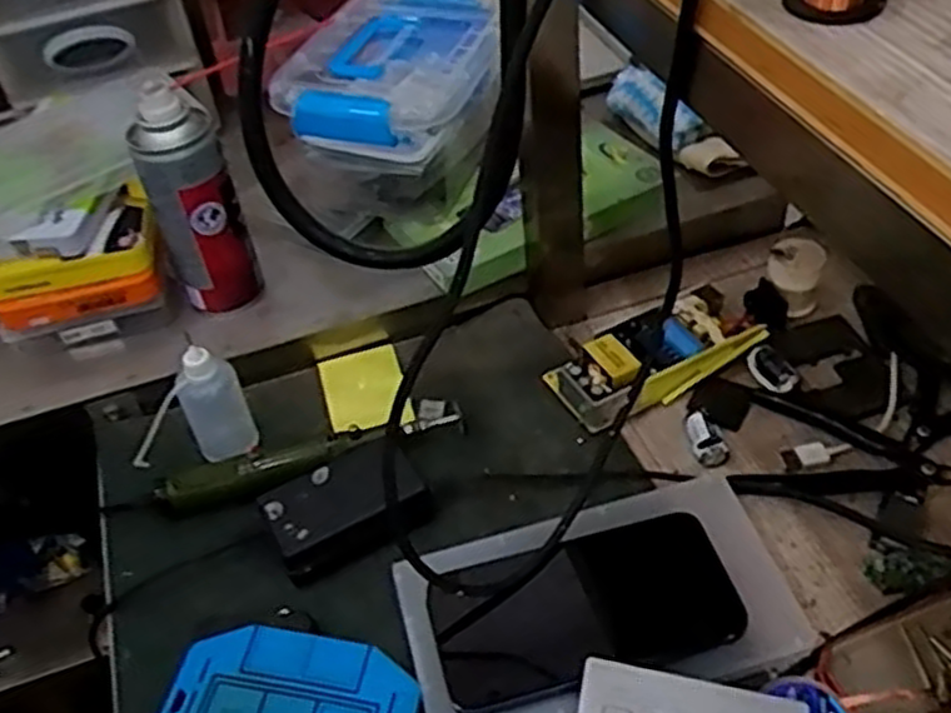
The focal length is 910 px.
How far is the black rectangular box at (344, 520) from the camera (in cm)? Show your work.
Opposite edges: (275, 544), (417, 471)
Actual span ≈ 8.9 cm
Span in the image = √((417 - 275)² + (544 - 471)²) = 160 px
Depth = focal length × actual span / span in the image = 910 × 8.9 / 160 = 50.6 cm
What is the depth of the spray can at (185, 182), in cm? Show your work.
Opposite edges: (152, 80), (230, 311)
Actual span ≈ 15.6 cm
Span in the image = √((230 - 152)² + (311 - 80)²) = 244 px
Depth = focal length × actual span / span in the image = 910 × 15.6 / 244 = 58.2 cm
